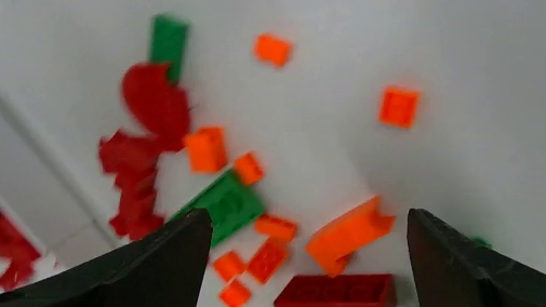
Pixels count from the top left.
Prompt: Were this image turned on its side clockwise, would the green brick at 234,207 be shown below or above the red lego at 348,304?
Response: above

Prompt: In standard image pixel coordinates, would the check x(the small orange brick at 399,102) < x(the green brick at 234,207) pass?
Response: no

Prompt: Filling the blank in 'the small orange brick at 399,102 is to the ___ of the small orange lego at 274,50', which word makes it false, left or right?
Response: left

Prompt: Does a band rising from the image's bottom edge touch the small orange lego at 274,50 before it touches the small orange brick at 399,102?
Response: no

